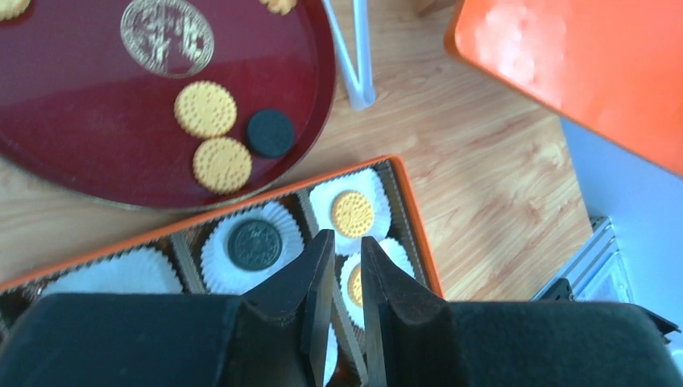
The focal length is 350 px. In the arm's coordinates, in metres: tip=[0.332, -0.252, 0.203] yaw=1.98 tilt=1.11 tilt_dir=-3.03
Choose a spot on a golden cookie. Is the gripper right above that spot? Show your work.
Golden cookie: pixel (204, 108)
Going straight down, the gripper lands at: (244, 244)
Offset right in the image ~ -0.042 m
Offset up in the image ~ 0.113 m
Image right, in the arm's axes = (cos(yaw), sin(yaw)) = (cos(1.98), sin(1.98)) = (-0.398, 0.917)
Image up, in the arm's axes = (-sin(yaw), cos(yaw)) = (-0.917, -0.398)
Move = offset right * image right + offset up * image up = -0.042 * (-0.398, 0.917) + 0.113 * (-0.917, -0.398) = (-0.087, -0.083) m
Goal = tip + move = (0.332, -0.252) + (-0.087, -0.083) = (0.245, -0.335) m
Distance to move = sqrt((-0.087)**2 + (-0.083)**2) = 0.120 m
Lined up (within 0.02 m)? 0.120 >= 0.02, so no
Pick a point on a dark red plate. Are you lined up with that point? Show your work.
Dark red plate: pixel (93, 78)
Going straight down, the gripper lands at: (244, 244)
Offset right in the image ~ -0.121 m
Offset up in the image ~ 0.122 m
Image right, in the arm's axes = (cos(yaw), sin(yaw)) = (cos(1.98), sin(1.98)) = (-0.398, 0.917)
Image up, in the arm's axes = (-sin(yaw), cos(yaw)) = (-0.917, -0.398)
Move = offset right * image right + offset up * image up = -0.121 * (-0.398, 0.917) + 0.122 * (-0.917, -0.398) = (-0.064, -0.160) m
Goal = tip + move = (0.332, -0.252) + (-0.064, -0.160) = (0.268, -0.412) m
Distance to move = sqrt((-0.064)**2 + (-0.160)**2) = 0.172 m
Lined up (within 0.02 m)? 0.172 >= 0.02, so no
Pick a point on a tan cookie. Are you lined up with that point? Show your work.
Tan cookie: pixel (352, 207)
Going straight down, the gripper lands at: (244, 244)
Offset right in the image ~ 0.108 m
Offset up in the image ~ 0.040 m
Image right, in the arm's axes = (cos(yaw), sin(yaw)) = (cos(1.98), sin(1.98)) = (-0.398, 0.917)
Image up, in the arm's axes = (-sin(yaw), cos(yaw)) = (-0.917, -0.398)
Move = offset right * image right + offset up * image up = 0.108 * (-0.398, 0.917) + 0.040 * (-0.917, -0.398) = (-0.080, 0.083) m
Goal = tip + move = (0.332, -0.252) + (-0.080, 0.083) = (0.252, -0.169) m
Distance to move = sqrt((-0.080)**2 + 0.083**2) = 0.115 m
Lined up (within 0.02 m)? 0.115 >= 0.02, so no
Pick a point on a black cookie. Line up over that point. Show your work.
Black cookie: pixel (269, 126)
Going straight down, the gripper lands at: (244, 244)
Offset right in the image ~ 0.015 m
Offset up in the image ~ 0.107 m
Image right, in the arm's axes = (cos(yaw), sin(yaw)) = (cos(1.98), sin(1.98)) = (-0.398, 0.917)
Image up, in the arm's axes = (-sin(yaw), cos(yaw)) = (-0.917, -0.398)
Move = offset right * image right + offset up * image up = 0.015 * (-0.398, 0.917) + 0.107 * (-0.917, -0.398) = (-0.104, -0.029) m
Goal = tip + move = (0.332, -0.252) + (-0.104, -0.029) = (0.228, -0.281) m
Distance to move = sqrt((-0.104)**2 + (-0.029)**2) = 0.108 m
Already lined up (within 0.02 m)? 0.108 >= 0.02, so no
